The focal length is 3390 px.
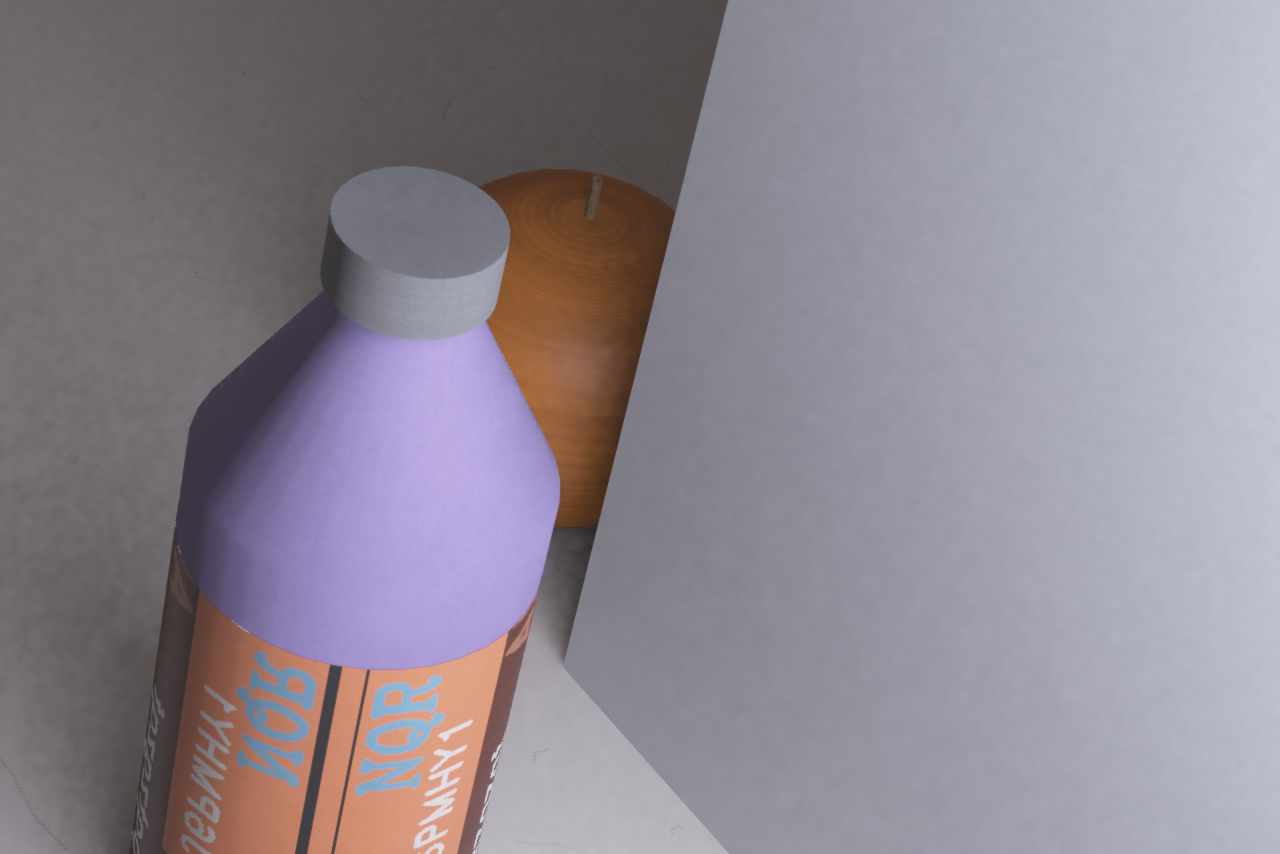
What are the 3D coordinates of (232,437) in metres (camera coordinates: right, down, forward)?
(-0.069, 0.002, 0.576)

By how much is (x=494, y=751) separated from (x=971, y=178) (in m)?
0.137

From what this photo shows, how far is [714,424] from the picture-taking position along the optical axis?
0.671m

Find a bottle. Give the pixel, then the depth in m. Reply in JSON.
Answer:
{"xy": [354, 553], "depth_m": 0.567}

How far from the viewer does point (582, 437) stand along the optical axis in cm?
72.9

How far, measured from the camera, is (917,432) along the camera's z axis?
620 mm

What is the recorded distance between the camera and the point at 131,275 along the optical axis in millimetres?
815

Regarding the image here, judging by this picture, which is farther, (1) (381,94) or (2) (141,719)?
(1) (381,94)

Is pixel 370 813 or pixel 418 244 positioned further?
pixel 370 813

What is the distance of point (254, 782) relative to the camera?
60.1 centimetres

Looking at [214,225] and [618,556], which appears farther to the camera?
[214,225]

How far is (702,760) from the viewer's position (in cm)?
70.8

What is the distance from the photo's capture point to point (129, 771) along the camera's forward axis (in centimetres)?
69.5

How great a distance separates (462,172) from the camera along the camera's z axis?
87.2 cm

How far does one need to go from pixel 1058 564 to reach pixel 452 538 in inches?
4.30

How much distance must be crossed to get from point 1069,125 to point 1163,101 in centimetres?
2.3

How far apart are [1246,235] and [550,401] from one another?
0.723 feet

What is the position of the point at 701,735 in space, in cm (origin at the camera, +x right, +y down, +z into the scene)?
(1.3, 6.4, 70.5)
